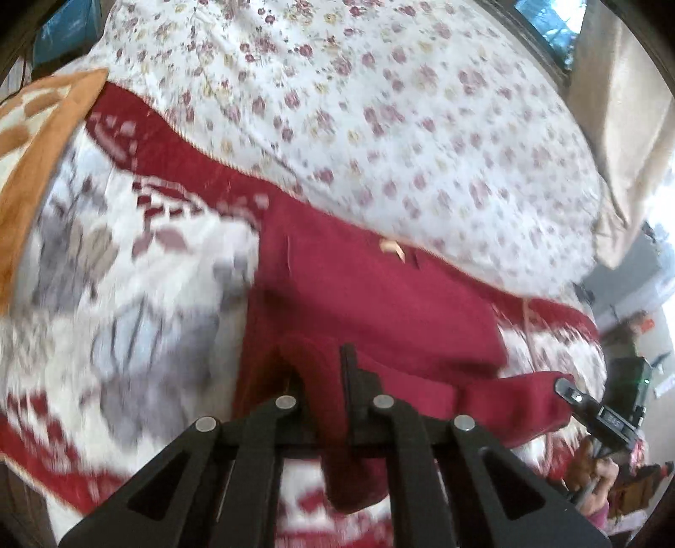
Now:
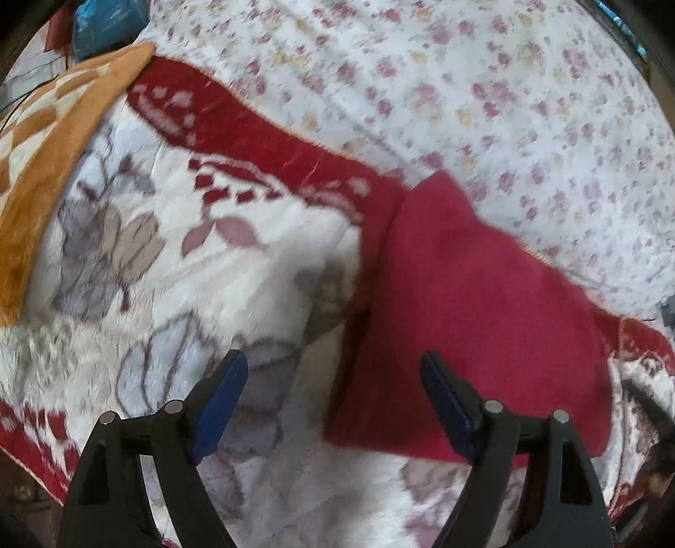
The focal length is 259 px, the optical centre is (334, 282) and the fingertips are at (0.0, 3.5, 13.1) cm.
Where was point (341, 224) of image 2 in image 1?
[246, 231]
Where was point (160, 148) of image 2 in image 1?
[111, 171]
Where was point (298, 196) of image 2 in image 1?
[214, 210]
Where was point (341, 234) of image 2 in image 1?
[245, 239]
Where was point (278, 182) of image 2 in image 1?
[200, 200]
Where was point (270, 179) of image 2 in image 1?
[194, 197]
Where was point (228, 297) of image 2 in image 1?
[167, 285]
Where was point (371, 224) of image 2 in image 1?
[266, 230]
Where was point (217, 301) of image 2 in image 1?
[160, 289]
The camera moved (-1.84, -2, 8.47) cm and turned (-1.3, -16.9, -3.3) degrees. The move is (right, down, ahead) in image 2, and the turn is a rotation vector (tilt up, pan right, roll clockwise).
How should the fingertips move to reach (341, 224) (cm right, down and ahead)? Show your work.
Match in image 1: (246, 231)
Lens distortion: too large to triangulate
Depth by eye ≈ 22.6 cm
Right of the camera = (x - centre x) × depth / focal length = (341 - 334) × 22.6 / 259 = 0.6 cm
Down from the camera = (y - centre y) × depth / focal length = (224 - 282) × 22.6 / 259 = -5.1 cm
From the fingertips = (right, down, depth) - fingertips = (0.6, -5.1, 22.6) - (0.0, 3.5, 13.1) = (0.6, -8.6, 9.5) cm
Between the fingers? no
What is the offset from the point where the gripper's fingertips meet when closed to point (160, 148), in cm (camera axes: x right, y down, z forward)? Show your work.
Match in image 1: (111, 171)
Lens distortion: too large to triangulate
Depth by eye ≈ 19.7 cm
Right of the camera ≈ -18.1 cm
Down from the camera ≈ -14.0 cm
From the fingertips = (right, down, depth) - fingertips = (-18.1, -14.0, 19.7) - (0.0, 3.5, 13.1) = (-18.1, -17.5, 6.6) cm
Between the fingers? no
